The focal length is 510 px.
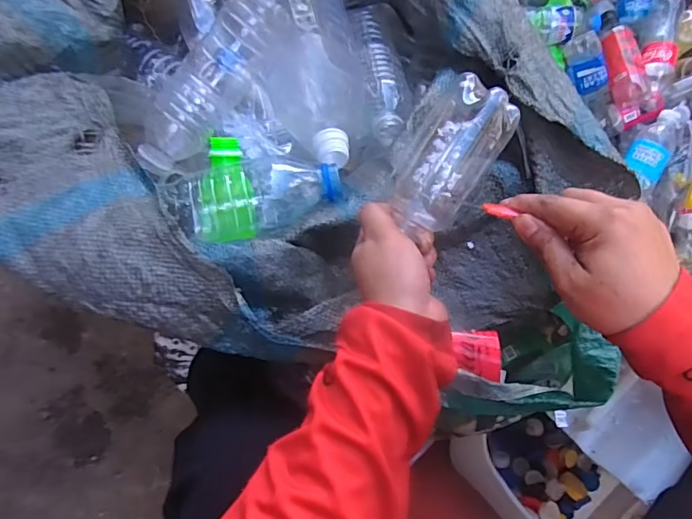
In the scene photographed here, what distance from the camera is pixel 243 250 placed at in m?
0.41

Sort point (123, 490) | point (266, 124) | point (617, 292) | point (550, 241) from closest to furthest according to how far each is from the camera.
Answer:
point (617, 292)
point (550, 241)
point (266, 124)
point (123, 490)

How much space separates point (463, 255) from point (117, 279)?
1.018 ft

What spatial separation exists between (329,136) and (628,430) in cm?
50.1

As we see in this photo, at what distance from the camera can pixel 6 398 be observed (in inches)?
31.96

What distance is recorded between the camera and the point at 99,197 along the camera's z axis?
0.42 metres

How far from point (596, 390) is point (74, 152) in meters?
0.47

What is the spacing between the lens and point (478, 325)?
1.657 ft

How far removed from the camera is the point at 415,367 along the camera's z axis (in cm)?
29.9

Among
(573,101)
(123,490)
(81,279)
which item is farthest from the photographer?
(123,490)

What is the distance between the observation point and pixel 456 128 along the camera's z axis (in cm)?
32.2

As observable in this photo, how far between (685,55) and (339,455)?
103.3cm

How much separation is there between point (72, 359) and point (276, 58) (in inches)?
23.52

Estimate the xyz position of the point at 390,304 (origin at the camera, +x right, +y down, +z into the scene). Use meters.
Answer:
(0.029, 0.029, 0.316)

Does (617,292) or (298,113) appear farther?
(298,113)

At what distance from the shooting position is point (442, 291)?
505 millimetres

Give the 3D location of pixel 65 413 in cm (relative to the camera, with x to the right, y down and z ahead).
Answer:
(-41.9, 23.4, 79.9)

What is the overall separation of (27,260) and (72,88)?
15.1 centimetres

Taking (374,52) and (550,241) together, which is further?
(374,52)

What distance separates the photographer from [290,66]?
520 mm

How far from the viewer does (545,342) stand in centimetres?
54.8

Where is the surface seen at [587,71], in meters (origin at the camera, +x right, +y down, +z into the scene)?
(0.390, -0.301, 0.801)

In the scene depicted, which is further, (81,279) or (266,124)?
(266,124)
